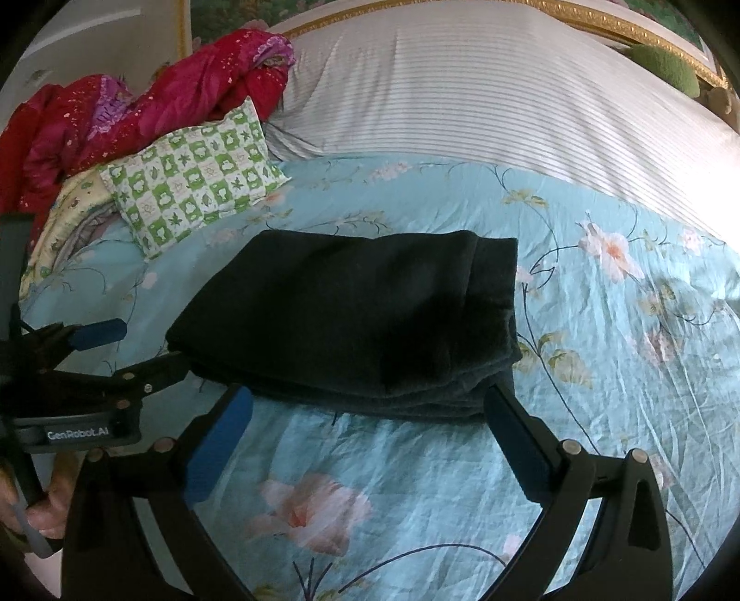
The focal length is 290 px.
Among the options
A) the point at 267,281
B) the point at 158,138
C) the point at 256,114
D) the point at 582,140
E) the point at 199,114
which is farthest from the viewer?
the point at 256,114

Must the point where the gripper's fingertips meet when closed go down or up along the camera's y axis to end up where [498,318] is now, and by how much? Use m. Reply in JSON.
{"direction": "up", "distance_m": 0.030}

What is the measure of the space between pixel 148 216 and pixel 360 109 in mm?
445

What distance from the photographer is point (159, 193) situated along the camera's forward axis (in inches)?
14.71

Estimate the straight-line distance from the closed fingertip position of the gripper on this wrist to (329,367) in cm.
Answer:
3.2

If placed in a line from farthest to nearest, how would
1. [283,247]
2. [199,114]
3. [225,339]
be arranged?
[199,114] > [283,247] > [225,339]

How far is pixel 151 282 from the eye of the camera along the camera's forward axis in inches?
12.37

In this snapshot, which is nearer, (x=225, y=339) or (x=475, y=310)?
(x=475, y=310)

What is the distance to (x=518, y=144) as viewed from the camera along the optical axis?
1.228ft

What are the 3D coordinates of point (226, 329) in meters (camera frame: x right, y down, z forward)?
(-0.096, 0.016, 0.176)

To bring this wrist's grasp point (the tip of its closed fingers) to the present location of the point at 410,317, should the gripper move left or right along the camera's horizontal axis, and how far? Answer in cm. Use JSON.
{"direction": "right", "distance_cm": 2.4}

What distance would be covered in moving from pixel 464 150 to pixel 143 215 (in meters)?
0.58

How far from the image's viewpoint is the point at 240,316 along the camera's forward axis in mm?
184

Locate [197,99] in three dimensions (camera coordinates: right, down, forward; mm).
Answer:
(-338, -411, 375)

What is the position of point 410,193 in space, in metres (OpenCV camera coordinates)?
(0.066, -0.172, 0.410)

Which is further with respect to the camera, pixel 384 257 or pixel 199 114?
pixel 199 114

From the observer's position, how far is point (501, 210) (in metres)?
0.34

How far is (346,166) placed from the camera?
52.4cm

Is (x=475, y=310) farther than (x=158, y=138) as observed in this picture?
No

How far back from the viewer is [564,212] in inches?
12.51

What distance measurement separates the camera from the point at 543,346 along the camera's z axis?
19.5cm

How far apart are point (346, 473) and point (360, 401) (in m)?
0.04

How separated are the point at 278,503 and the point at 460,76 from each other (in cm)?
58.3

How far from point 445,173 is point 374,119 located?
0.638 ft

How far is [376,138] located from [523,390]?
1.703 ft

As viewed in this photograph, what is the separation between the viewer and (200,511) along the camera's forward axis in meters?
0.12

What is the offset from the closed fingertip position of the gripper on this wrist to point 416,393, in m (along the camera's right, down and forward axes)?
(0.025, 0.010, 0.016)
